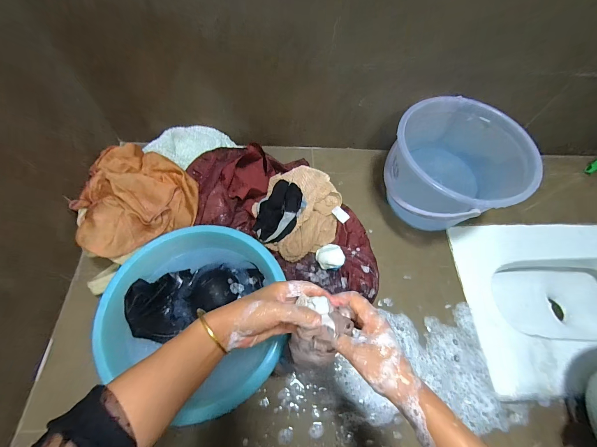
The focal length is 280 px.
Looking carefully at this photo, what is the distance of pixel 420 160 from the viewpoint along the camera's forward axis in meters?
0.774

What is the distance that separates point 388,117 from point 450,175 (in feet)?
0.759

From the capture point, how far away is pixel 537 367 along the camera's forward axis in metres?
0.621

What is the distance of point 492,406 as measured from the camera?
56.9 cm

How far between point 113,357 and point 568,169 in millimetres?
1369

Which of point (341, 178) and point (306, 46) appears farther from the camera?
point (341, 178)

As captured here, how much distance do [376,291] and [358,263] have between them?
0.077 m

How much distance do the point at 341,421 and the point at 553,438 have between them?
0.419 m

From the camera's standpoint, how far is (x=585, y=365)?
59.4cm

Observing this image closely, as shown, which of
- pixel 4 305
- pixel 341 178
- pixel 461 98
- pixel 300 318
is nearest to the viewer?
pixel 300 318

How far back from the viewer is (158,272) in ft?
1.926

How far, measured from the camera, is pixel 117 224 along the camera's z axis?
1.792 feet

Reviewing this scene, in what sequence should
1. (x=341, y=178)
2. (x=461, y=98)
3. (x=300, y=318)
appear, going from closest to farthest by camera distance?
(x=300, y=318)
(x=461, y=98)
(x=341, y=178)

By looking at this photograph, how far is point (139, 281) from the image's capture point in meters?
0.557

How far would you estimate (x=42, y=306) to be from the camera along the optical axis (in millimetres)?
586

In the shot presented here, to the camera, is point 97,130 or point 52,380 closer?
point 52,380

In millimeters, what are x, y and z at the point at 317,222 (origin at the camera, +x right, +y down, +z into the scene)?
(47, -2, 691)

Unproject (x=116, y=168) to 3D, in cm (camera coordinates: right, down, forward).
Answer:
(-41.3, -12.5, 62.5)

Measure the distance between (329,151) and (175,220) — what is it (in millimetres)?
498

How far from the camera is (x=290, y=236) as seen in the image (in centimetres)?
68.3

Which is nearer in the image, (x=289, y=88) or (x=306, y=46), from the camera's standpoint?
(x=306, y=46)

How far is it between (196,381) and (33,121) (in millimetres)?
650

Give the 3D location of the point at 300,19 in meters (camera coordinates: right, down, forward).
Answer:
(0.005, -0.428, 0.578)
